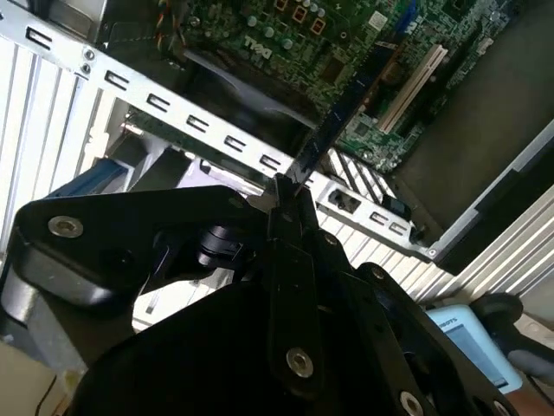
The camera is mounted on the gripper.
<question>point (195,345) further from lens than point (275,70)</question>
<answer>No</answer>
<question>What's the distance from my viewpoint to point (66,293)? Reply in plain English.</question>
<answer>The depth is 66mm.</answer>
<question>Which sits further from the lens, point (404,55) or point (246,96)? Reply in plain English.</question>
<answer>Point (404,55) is the farther one.</answer>
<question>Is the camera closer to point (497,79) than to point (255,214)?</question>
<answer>No</answer>
